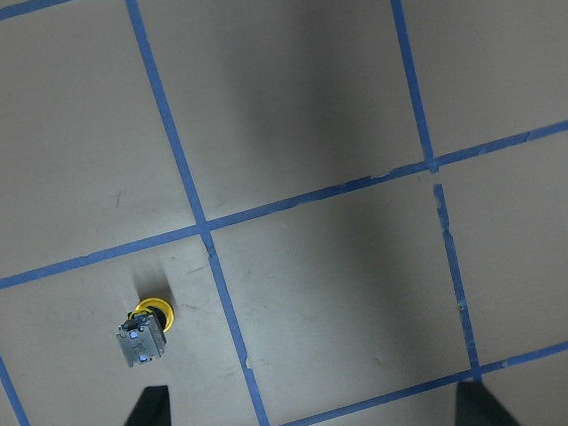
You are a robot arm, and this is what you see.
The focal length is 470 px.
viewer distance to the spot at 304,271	487 mm.
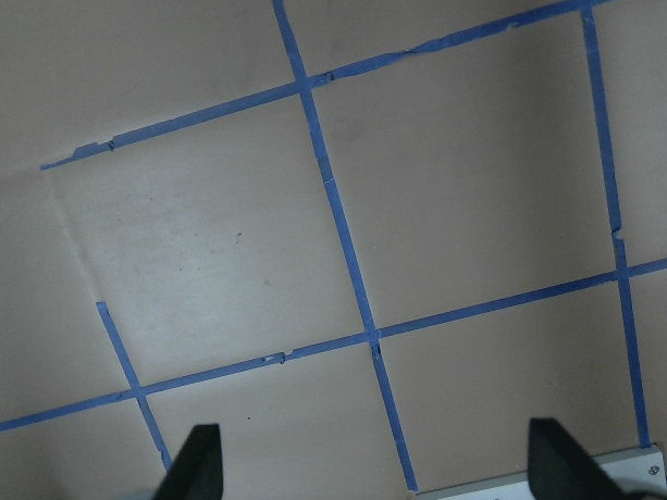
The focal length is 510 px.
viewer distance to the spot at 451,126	439 mm.
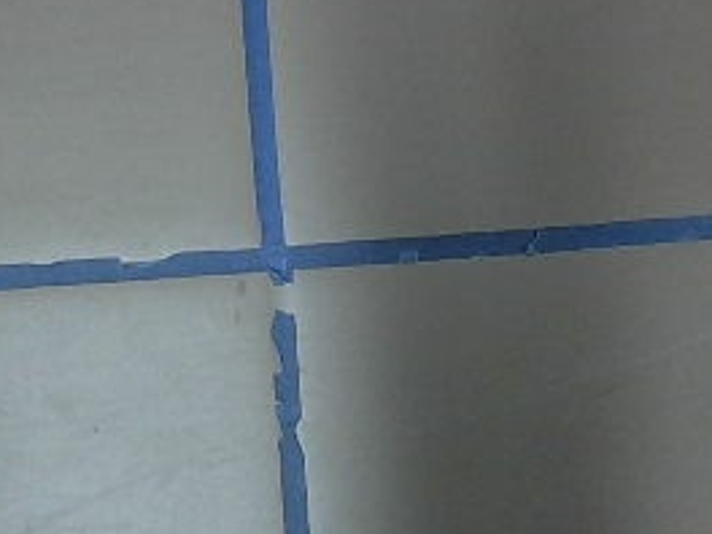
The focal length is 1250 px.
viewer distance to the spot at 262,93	499 mm.
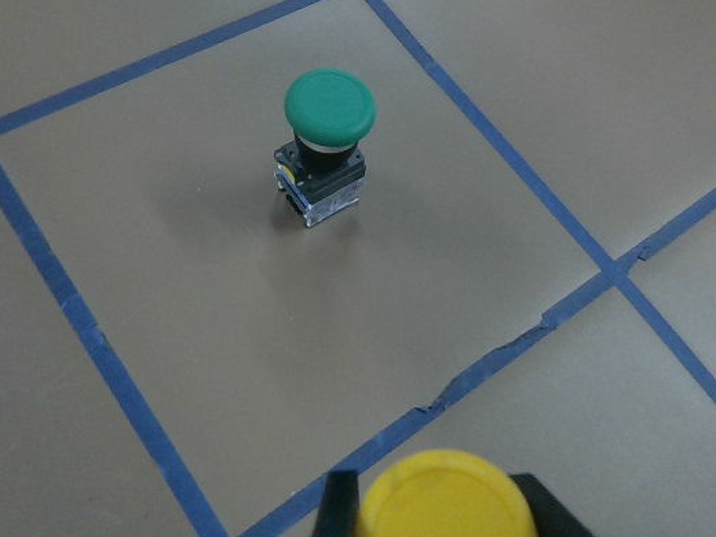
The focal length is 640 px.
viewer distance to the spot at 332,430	294 mm.
